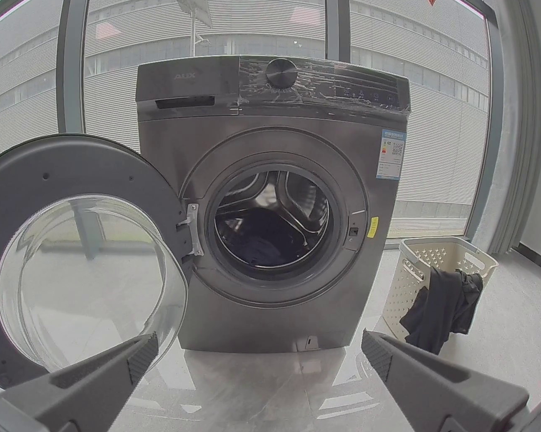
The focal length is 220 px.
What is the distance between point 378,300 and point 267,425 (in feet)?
2.42

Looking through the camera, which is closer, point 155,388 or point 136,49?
point 155,388

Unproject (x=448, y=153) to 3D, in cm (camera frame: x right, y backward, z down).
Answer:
(129.1, -128.8, -46.0)

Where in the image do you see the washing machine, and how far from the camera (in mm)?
(273, 308), 570 mm

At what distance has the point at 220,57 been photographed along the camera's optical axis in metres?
0.36

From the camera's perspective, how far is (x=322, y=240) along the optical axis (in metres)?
0.56

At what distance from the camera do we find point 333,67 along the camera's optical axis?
37.8 centimetres

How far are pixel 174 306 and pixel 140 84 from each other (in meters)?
0.43

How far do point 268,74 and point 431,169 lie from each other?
1484mm

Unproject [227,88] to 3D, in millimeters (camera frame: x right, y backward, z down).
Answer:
(-77, -368, -240)

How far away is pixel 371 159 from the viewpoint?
0.45m

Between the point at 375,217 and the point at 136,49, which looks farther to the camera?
the point at 136,49

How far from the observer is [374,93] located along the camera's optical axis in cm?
39.3

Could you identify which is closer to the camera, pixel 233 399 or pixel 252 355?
pixel 233 399

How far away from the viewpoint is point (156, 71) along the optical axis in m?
0.35

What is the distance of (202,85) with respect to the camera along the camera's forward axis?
36.2 cm

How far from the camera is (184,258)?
0.43 metres

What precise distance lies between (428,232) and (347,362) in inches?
53.92
